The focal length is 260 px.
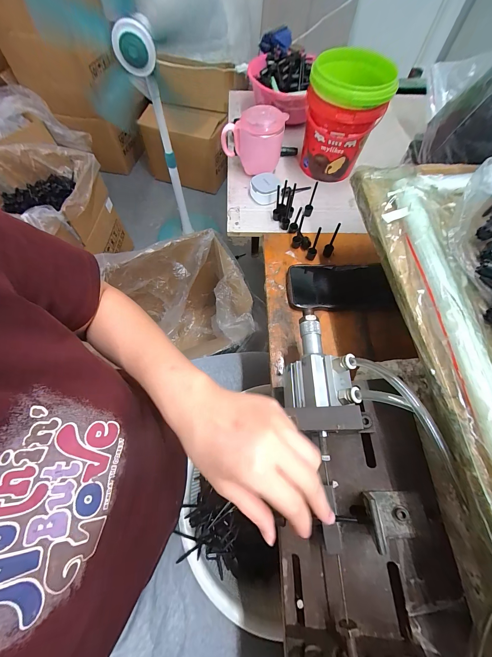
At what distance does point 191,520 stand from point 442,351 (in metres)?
0.437

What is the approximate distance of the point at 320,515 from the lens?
0.646 ft

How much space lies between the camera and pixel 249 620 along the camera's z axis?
380 millimetres

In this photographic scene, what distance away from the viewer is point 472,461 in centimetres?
18.0

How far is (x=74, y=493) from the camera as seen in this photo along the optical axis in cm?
18.1

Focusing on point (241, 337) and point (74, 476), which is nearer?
point (74, 476)

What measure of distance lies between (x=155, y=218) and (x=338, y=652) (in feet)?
5.219

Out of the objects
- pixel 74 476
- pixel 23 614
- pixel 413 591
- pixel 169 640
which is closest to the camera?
pixel 23 614

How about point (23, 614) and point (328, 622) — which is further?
point (328, 622)

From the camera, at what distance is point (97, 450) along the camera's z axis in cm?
19.9

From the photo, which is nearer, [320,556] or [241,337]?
[320,556]

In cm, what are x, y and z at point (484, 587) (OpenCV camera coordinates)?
(19.9, 21.6, 21.4)

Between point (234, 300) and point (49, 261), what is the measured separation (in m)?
0.546

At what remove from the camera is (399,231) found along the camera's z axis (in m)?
0.270

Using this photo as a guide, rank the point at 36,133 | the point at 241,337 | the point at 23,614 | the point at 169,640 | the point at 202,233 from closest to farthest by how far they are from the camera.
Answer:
the point at 23,614 → the point at 169,640 → the point at 241,337 → the point at 202,233 → the point at 36,133

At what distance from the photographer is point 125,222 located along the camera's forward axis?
1.284 m

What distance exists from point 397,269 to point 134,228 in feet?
4.444

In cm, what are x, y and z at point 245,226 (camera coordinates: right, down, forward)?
(0.0, -18.5, 46.5)

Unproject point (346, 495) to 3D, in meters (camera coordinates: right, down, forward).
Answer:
(0.099, 0.165, 0.253)

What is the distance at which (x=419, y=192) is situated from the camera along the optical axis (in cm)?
28.1

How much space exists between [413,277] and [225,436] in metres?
0.225

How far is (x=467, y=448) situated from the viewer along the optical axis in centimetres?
18.4

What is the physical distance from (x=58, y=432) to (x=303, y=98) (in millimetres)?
672
